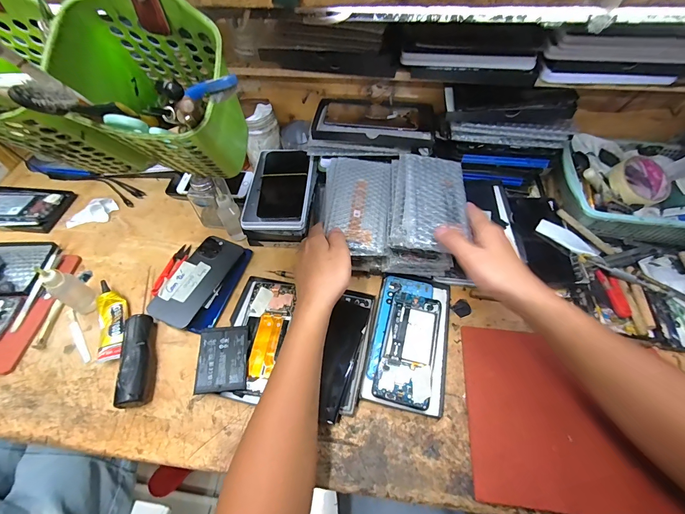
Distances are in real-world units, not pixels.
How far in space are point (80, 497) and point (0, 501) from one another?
93mm

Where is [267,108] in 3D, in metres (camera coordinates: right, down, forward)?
(-0.131, -0.260, 0.572)

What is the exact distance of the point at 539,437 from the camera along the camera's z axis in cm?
37.7

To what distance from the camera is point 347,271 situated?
0.40 meters

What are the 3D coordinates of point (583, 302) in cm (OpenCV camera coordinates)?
(34.7, 6.6, 47.3)

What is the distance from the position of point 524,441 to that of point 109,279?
63.1 cm

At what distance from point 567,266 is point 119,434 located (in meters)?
0.65

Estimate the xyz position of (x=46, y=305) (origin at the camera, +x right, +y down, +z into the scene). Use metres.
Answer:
(-0.449, 0.073, 0.496)

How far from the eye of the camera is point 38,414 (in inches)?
16.44

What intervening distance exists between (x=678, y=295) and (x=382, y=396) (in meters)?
0.45

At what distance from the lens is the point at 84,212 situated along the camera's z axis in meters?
0.60

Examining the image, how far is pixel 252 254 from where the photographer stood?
55.6 centimetres

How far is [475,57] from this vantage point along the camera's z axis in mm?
448

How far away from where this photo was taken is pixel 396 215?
0.45 m

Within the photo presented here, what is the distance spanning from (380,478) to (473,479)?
0.10 m

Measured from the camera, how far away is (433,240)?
1.377ft

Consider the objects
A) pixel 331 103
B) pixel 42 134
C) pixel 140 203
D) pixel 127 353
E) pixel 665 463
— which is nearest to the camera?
pixel 42 134

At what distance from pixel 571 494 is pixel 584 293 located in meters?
0.26

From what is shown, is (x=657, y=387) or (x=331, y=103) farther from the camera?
(x=331, y=103)

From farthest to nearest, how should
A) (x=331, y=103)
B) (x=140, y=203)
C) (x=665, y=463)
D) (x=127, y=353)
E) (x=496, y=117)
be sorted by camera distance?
(x=140, y=203), (x=331, y=103), (x=496, y=117), (x=127, y=353), (x=665, y=463)

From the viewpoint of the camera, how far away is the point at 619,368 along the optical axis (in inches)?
12.43

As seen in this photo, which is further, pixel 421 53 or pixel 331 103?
pixel 331 103
